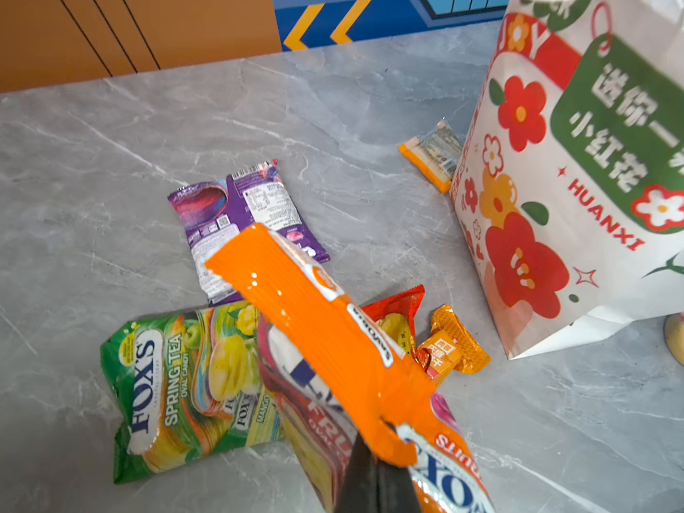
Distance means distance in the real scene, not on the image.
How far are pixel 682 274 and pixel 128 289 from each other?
0.473 meters

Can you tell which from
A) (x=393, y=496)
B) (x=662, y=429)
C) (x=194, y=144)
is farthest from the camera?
(x=194, y=144)

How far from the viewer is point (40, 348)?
35.5 centimetres

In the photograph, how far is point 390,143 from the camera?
463 mm

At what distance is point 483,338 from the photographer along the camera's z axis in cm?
32.6

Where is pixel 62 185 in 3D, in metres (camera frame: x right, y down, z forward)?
(-0.349, -0.084, 0.452)

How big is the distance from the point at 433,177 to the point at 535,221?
20.7 centimetres

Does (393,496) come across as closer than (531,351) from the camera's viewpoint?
Yes

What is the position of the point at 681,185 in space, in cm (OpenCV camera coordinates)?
(15.0, -2.9, 12.6)

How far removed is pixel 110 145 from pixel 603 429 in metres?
0.666

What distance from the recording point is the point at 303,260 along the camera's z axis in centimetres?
9.9

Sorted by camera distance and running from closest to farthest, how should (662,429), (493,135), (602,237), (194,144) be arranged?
(602,237)
(493,135)
(662,429)
(194,144)

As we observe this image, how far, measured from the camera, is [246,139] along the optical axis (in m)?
0.477

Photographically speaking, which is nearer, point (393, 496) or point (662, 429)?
point (393, 496)

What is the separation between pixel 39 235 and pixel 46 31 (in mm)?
298

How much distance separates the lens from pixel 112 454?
306 mm

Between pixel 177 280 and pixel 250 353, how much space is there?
134 mm

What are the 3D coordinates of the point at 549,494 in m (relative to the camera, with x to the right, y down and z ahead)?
(0.182, 0.194, 0.261)

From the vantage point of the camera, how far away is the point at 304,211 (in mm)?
414

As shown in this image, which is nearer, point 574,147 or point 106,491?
point 574,147

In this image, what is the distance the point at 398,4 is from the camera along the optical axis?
566 millimetres

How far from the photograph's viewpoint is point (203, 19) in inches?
20.94

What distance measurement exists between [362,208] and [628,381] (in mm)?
337
